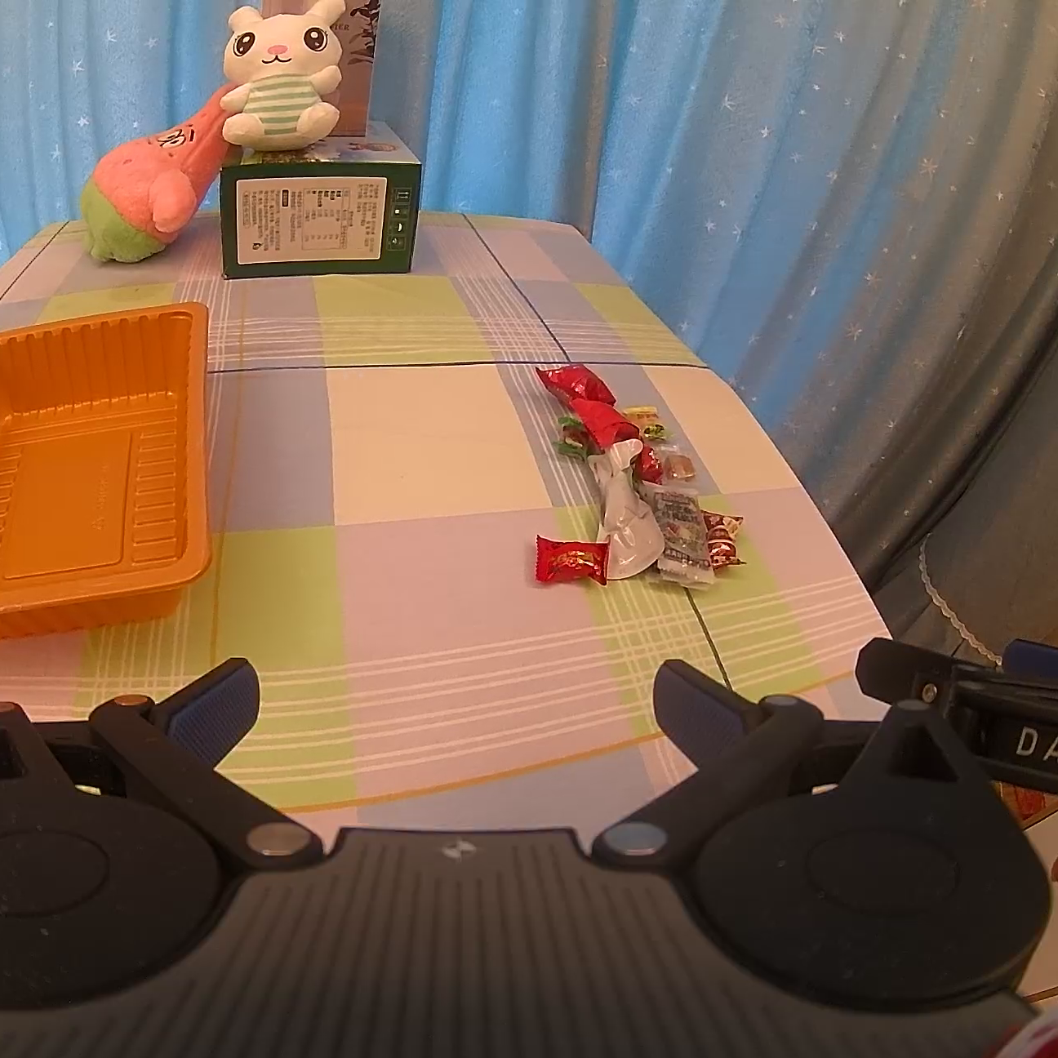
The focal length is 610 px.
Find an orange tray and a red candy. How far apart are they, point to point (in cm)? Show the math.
Orange tray: pixel (49, 499), depth ≈ 34.6 cm
Red candy: pixel (562, 562), depth ≈ 36.5 cm
Gap across the image ≈ 34.2 cm
Depth gap = 36.5 - 34.6 = 1.9 cm
Total distance = √(gap across the image² + depth gap²) = √(34.2² + 1.9²) = 34.3 cm
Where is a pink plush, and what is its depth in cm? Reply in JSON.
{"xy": [140, 197], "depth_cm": 52.3}
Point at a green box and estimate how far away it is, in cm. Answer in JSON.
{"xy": [335, 204], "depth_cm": 54.8}
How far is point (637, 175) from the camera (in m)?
0.826
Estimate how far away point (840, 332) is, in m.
0.962
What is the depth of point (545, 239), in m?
0.769
